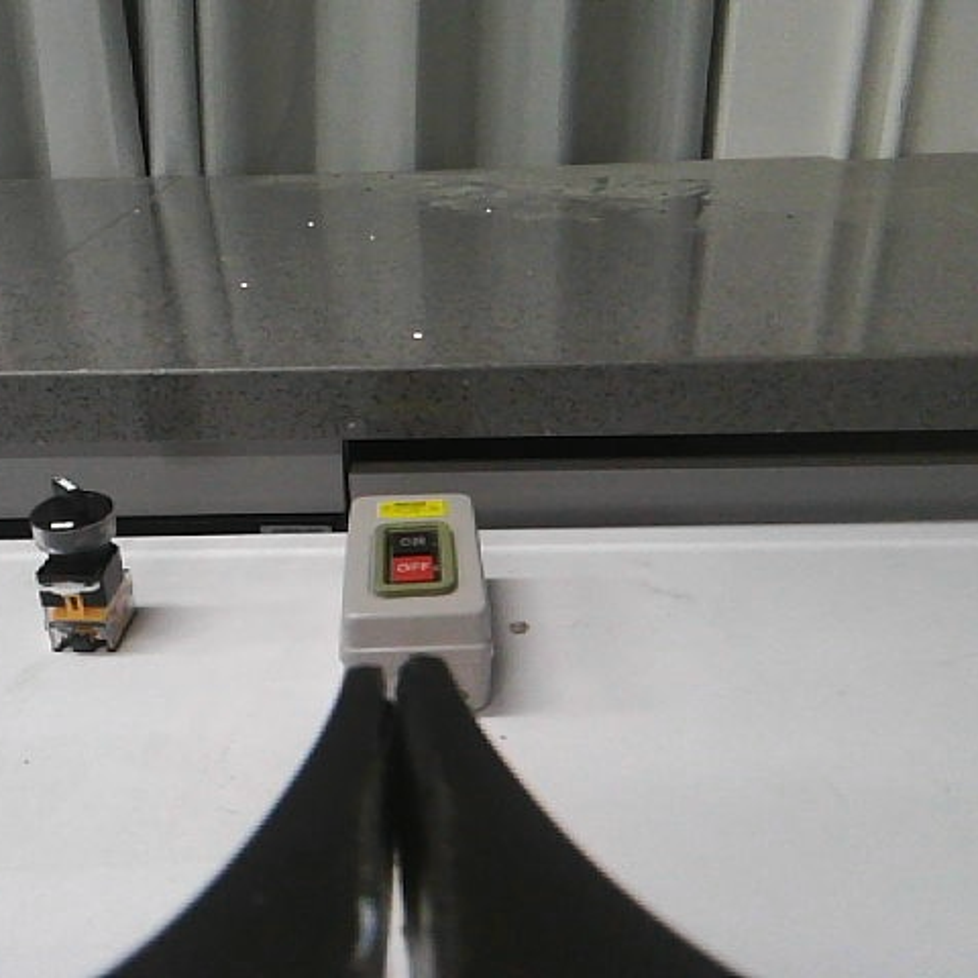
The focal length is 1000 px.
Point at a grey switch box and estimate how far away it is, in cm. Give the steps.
Position in the image: (418, 604)
Edges: (343, 594), (490, 603)
Span in the image = sqrt((490 - 343)**2 + (603 - 594)**2) = 147 px
True span ~ 5.7 cm
Distance from the camera = focal length * true span / span in the image = 1000 * 5.7 / 147 = 38.8 cm
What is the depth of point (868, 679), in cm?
41.0
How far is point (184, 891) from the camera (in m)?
0.328
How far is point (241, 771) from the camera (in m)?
0.377
